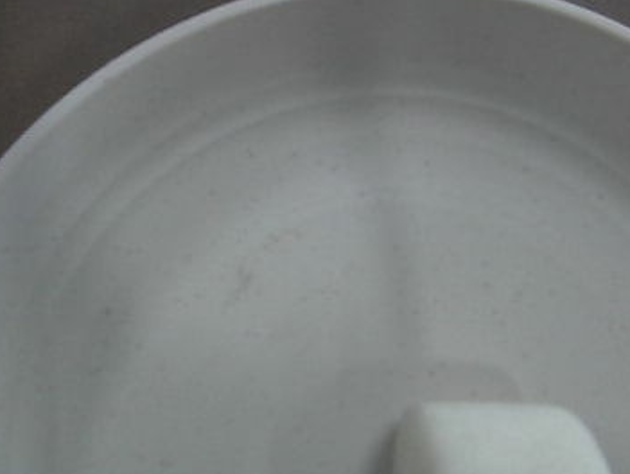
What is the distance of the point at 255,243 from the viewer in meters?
0.18

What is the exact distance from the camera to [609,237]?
0.19 m

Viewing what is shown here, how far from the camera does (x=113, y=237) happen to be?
17.4 cm

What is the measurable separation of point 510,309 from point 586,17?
0.06 meters

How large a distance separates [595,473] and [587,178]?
0.07 metres

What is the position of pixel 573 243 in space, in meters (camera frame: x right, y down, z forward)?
(0.058, 0.001, 0.186)

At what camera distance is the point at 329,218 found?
18.3cm

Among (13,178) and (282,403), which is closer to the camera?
(13,178)

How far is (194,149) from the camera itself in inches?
6.91

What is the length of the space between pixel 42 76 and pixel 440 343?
4.16 inches

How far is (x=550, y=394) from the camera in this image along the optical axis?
0.18 meters

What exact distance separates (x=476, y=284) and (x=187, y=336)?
6.4 cm

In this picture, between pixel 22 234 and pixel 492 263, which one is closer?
pixel 22 234

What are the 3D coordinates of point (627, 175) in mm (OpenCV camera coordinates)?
(69, -14, 183)

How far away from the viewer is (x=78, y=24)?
185 mm

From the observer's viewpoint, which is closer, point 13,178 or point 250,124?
point 13,178

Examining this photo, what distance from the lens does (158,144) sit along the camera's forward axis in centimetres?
17.1

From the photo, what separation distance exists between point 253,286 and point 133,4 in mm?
69

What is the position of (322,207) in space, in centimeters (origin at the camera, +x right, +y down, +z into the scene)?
(0.2, -0.7, 18.3)

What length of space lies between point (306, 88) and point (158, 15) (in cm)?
4.0

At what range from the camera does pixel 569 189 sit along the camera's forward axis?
0.19 meters
